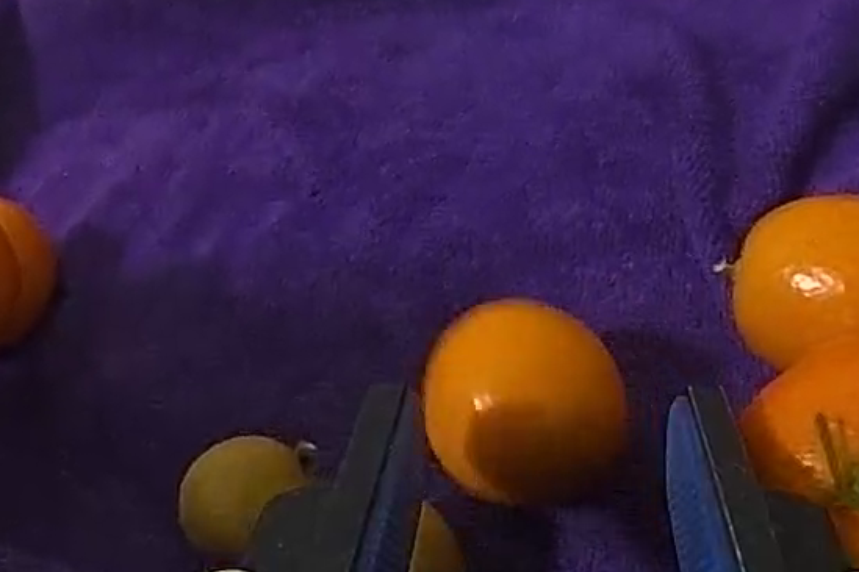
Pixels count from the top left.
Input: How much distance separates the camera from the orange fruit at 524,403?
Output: 5.3 inches
